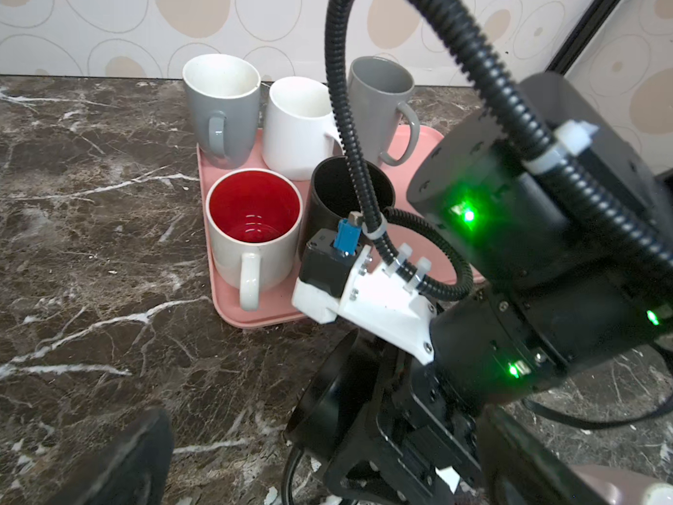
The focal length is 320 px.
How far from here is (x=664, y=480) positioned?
0.319 meters

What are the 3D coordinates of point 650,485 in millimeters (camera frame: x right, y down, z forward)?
(189, 131, 209)

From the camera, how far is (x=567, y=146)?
0.337 ft

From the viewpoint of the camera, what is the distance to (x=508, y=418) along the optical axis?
0.089 meters

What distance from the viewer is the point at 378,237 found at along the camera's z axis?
18.7 cm

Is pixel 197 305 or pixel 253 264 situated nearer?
pixel 253 264

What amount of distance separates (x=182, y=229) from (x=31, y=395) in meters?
0.177

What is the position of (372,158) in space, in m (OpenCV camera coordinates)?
(0.048, -0.119, 0.439)

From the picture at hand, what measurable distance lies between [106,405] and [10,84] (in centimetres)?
43.9

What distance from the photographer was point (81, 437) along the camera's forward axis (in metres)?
0.234

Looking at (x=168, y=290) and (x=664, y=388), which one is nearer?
(x=168, y=290)

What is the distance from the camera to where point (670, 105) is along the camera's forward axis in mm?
596

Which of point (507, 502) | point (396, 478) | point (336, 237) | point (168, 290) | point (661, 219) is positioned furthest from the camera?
point (168, 290)

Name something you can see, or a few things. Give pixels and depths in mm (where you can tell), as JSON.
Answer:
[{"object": "red-inside mug", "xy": [255, 229], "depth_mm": 338}, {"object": "black mug", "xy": [332, 193]}, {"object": "white mug", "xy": [298, 127], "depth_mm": 358}, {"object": "dark grey mug", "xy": [380, 98], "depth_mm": 370}]

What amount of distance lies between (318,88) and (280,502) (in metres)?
0.393

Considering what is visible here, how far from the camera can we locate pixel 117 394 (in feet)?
0.833

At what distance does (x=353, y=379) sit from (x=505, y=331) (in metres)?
0.093

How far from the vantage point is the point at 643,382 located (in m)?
0.373
